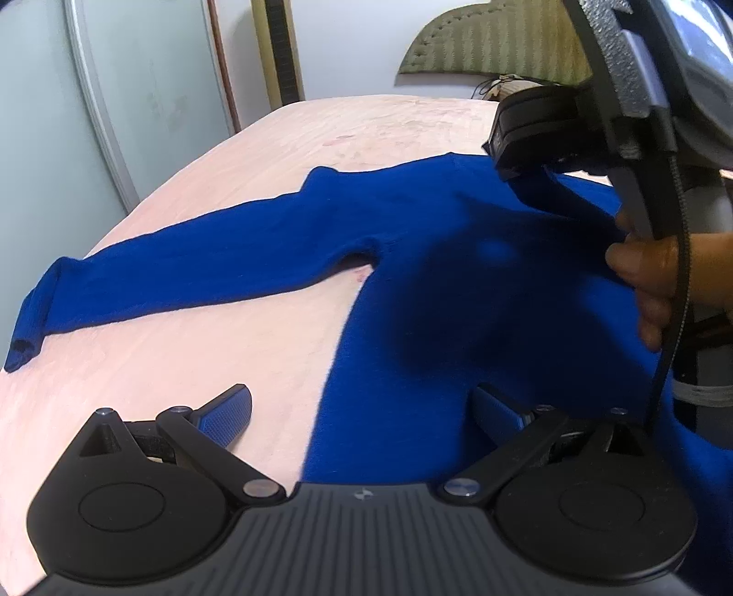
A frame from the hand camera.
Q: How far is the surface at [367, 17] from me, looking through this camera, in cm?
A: 100.6 cm from the camera.
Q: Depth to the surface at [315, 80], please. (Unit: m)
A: Its depth is about 1.211 m.
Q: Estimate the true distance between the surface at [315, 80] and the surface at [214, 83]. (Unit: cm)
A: Looks like 43.8 cm.
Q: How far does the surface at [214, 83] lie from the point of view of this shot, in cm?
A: Close to 111.6 cm.
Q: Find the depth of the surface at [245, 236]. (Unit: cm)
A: The surface at [245, 236] sits about 25.2 cm away.
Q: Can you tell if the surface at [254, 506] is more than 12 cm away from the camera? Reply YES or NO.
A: NO.
